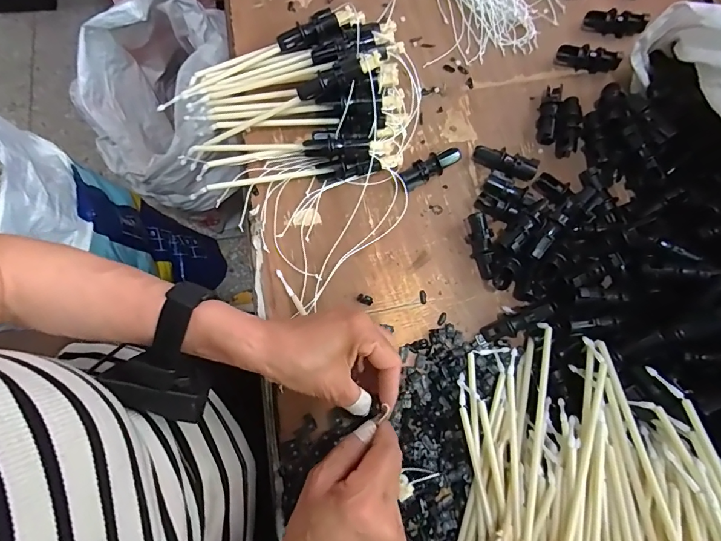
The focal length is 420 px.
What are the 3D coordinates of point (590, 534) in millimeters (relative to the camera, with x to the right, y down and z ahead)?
(169, 195, 307)

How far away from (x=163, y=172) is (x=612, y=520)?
0.783 m

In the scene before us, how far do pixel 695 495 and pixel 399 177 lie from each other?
0.353 metres

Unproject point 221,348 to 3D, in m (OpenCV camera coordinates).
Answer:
(-0.097, 0.054, 0.289)

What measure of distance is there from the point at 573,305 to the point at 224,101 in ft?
1.318

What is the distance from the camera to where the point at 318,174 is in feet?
1.423

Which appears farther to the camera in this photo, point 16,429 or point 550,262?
point 550,262

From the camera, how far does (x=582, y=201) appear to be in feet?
1.363

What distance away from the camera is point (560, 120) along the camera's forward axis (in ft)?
1.454

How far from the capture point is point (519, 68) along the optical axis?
1.581 ft

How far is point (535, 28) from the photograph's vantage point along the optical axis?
18.85 inches

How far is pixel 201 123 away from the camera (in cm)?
44.9

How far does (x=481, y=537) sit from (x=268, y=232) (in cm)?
33.6

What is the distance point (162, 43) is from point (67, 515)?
2.751 feet

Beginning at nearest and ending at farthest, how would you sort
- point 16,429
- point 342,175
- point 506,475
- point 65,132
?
point 16,429 → point 506,475 → point 342,175 → point 65,132

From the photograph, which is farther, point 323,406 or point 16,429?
point 323,406

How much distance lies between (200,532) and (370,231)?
296mm

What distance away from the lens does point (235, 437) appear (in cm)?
37.9

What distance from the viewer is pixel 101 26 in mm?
626

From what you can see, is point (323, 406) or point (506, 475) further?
point (323, 406)

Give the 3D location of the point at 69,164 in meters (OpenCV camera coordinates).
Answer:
(-0.447, -0.162, 0.639)

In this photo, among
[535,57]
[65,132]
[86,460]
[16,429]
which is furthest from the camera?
[65,132]

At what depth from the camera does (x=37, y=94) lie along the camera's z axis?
1.188 meters
